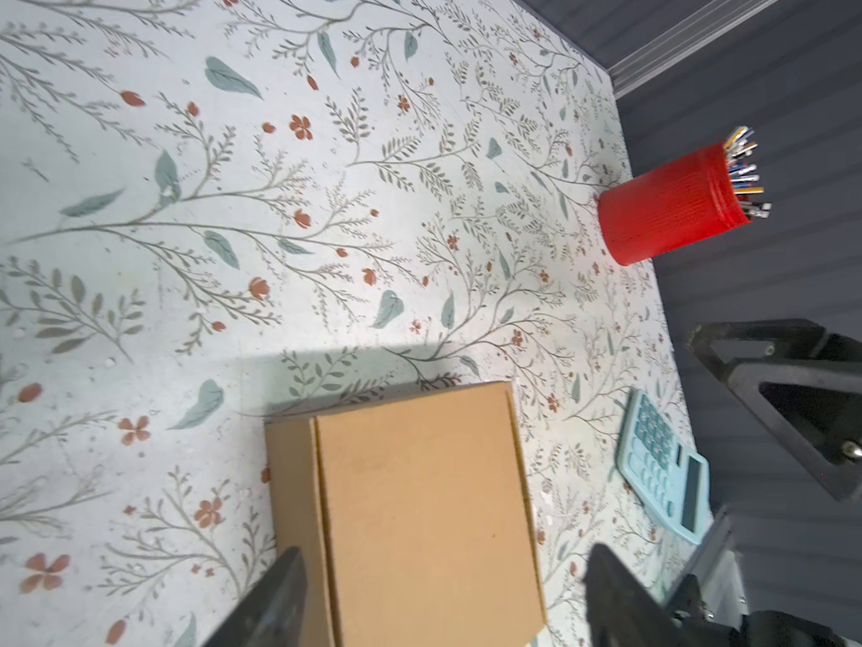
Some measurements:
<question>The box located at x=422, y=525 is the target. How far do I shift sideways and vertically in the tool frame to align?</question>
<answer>Move the gripper 0.9 centimeters left and 9.9 centimeters down.</answer>
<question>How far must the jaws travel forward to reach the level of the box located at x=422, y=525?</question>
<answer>Still 9.5 centimeters.</answer>
